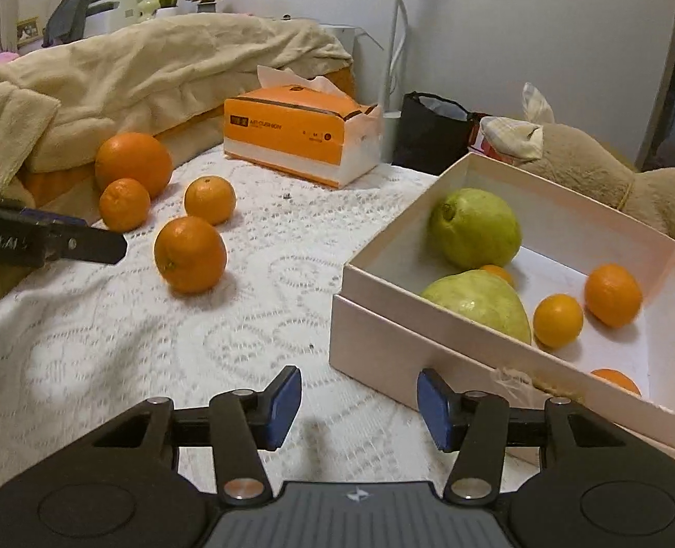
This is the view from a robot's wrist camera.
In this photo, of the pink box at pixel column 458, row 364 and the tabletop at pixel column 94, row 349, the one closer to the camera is the pink box.
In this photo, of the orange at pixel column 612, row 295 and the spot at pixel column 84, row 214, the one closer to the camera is the orange at pixel column 612, row 295.
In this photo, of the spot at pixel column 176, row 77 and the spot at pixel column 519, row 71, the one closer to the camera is the spot at pixel column 176, row 77.
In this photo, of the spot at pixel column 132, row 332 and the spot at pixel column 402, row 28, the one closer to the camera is the spot at pixel column 132, row 332.
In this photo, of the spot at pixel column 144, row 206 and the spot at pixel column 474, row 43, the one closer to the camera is the spot at pixel column 144, row 206.
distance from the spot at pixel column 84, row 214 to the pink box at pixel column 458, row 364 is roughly 33.6 centimetres
